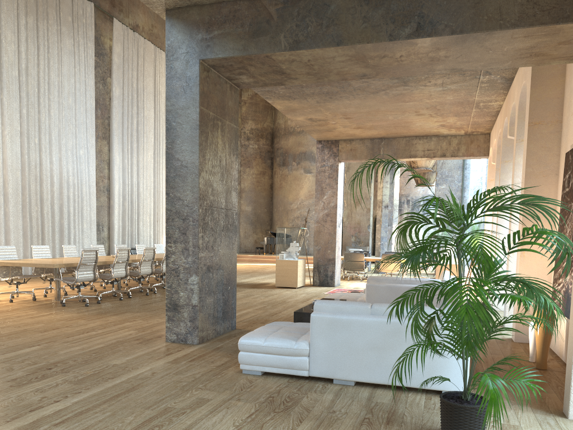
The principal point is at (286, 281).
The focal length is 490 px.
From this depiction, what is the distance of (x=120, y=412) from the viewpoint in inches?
140

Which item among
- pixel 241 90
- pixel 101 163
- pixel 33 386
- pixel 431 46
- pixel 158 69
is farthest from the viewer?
pixel 241 90

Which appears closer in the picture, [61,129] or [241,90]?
[61,129]

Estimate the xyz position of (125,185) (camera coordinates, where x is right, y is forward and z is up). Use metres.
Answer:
(-5.86, 17.84, 3.48)

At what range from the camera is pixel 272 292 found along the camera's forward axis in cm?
1155

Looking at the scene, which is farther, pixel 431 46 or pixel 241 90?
pixel 241 90

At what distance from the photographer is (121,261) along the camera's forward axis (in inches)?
383

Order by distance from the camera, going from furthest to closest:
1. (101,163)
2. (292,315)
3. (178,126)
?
1. (101,163)
2. (292,315)
3. (178,126)

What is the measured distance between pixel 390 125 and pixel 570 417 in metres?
8.67

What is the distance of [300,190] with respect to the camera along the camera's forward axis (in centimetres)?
2703

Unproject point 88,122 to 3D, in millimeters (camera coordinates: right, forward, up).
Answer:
(-6412, 15897, 5125)

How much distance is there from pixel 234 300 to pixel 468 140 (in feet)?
26.5

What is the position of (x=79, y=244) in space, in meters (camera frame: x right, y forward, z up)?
(-6.65, 15.77, 1.17)

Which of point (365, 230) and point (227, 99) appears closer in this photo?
point (227, 99)

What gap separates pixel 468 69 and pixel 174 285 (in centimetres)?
424

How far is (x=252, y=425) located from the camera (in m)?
3.37

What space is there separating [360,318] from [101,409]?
7.19 feet

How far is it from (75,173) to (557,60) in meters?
14.0

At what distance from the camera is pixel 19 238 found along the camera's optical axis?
13519 millimetres

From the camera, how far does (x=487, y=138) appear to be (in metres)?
11.7

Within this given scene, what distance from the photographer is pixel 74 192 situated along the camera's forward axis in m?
15.4

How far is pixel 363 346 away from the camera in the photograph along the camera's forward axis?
4.26m

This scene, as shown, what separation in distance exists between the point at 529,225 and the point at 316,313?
3495mm
